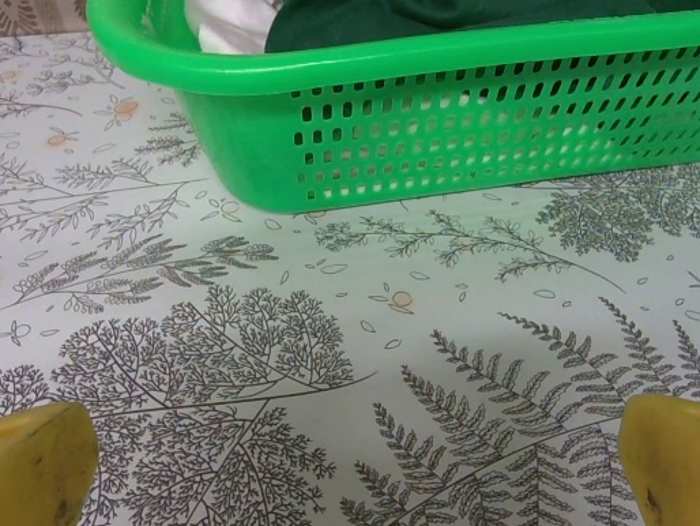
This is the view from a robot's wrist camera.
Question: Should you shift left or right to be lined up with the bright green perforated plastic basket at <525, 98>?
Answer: Right

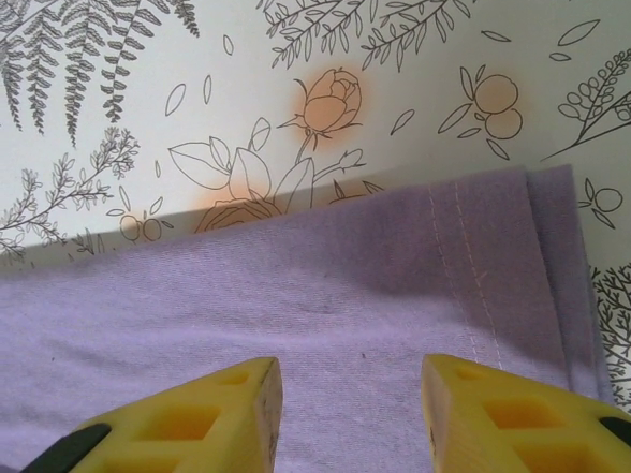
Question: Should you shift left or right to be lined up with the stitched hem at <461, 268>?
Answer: Right

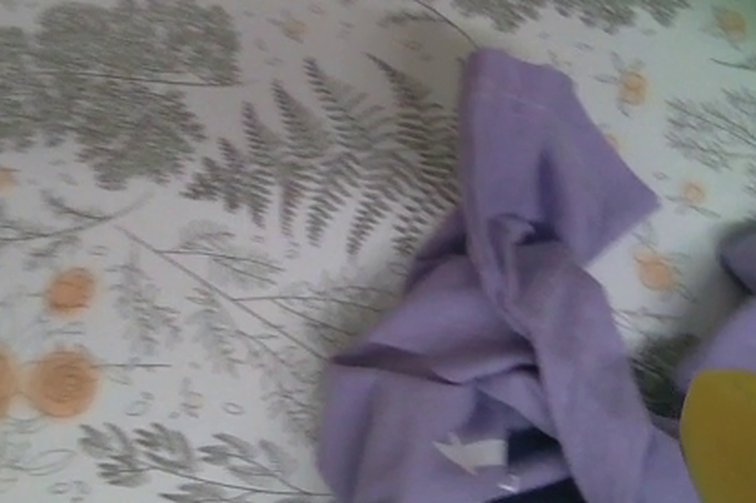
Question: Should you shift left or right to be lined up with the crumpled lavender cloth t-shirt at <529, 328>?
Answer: Right

